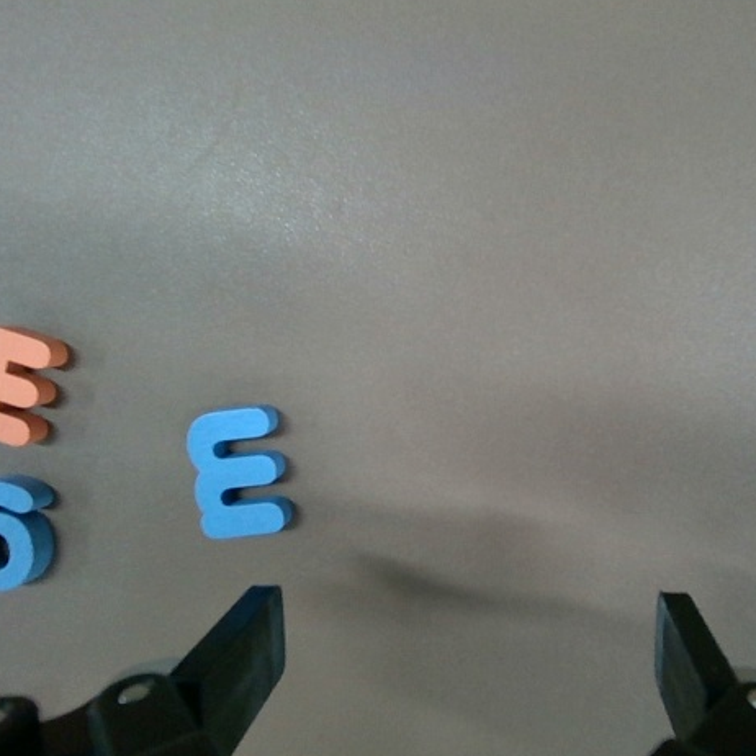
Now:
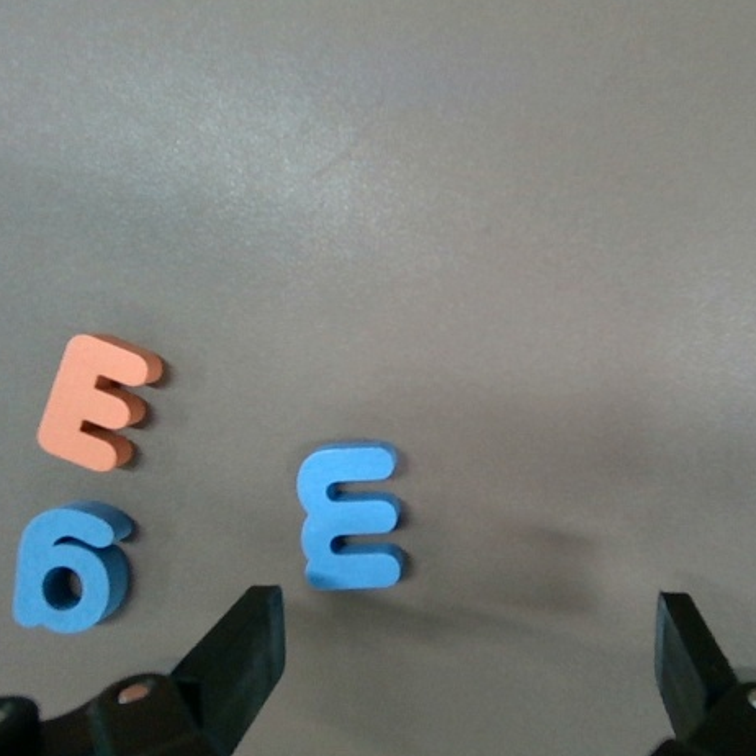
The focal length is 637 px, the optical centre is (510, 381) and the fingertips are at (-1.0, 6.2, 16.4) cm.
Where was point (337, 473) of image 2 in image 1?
[221, 433]
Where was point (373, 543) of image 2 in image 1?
[260, 496]
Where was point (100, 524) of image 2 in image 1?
[21, 493]
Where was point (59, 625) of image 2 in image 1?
out of view
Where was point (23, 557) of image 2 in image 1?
out of view
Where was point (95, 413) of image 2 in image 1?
[8, 394]
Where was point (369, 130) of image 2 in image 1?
[227, 128]
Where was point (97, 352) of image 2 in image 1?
[5, 341]
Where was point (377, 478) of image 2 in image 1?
[256, 436]
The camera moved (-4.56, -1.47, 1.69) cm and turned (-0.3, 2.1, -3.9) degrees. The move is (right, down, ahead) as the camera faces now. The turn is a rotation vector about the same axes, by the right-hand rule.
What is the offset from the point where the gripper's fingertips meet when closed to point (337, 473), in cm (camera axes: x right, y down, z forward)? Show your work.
In image 1: (221, 433)
Lens distortion: small
Corrected for the turn = (221, 433) rotated by (0.3, -2.1, 3.9) degrees = (190, 410)
Parallax in x = 190 - 337 = -147 px
Pixels from centre = 190 - 510 = -320 px
Depth = (focal length * move right - pixels from centre * move ahead) / parallax = (637 * (-4.56) - (-320) * 1.69) / (-147) = (-2904.72 - (-540.8)) / (-147) = -2363.92 / (-147) = 16.1 cm
Right of the camera = (x - centre x) * depth / focal length = (337 - 510) * 16.1 / 637 = -4.4 cm
Down from the camera = (y - centre y) * depth / focal length = (473 - 381) * 16.1 / 637 = 2.3 cm
From the fingertips = (right, down, depth) - fingertips = (-4.4, 2.3, 16.1) - (-1.0, 6.2, 16.4) = (-3.4, -3.9, -0.3) cm
Between the fingers? no
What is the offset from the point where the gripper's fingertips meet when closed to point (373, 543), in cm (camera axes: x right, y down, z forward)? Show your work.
In image 1: (260, 496)
Lens distortion: small
Corrected for the turn = (260, 496) rotated by (0.3, -2.1, 3.9) degrees = (226, 476)
Parallax in x = 226 - 373 = -147 px
Pixels from centre = 226 - 510 = -284 px
Depth = (focal length * move right - pixels from centre * move ahead) / parallax = (637 * (-4.56) - (-284) * 1.69) / (-147) = (-2904.72 - (-479.96)) / (-147) = -2424.76 / (-147) = 16.5 cm
Right of the camera = (x - centre x) * depth / focal length = (373 - 510) * 16.5 / 637 = -3.5 cm
Down from the camera = (y - centre y) * depth / focal length = (543 - 381) * 16.5 / 637 = 4.2 cm
From the fingertips = (right, down, depth) - fingertips = (-3.5, 4.2, 16.5) - (-1.0, 6.2, 16.4) = (-2.5, -2.0, 0.1) cm
Between the fingers? no
